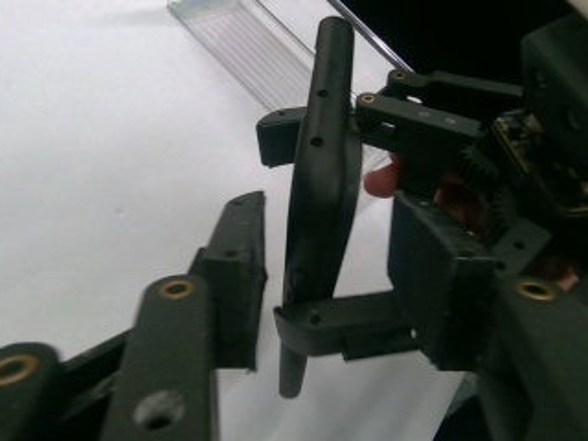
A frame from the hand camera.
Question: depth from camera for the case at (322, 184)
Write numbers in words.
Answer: one hundred five millimetres

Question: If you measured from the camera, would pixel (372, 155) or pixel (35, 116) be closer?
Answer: pixel (35, 116)

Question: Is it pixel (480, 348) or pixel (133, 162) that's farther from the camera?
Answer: pixel (133, 162)

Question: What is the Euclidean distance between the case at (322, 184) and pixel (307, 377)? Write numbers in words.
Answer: one hundred eighty-four millimetres

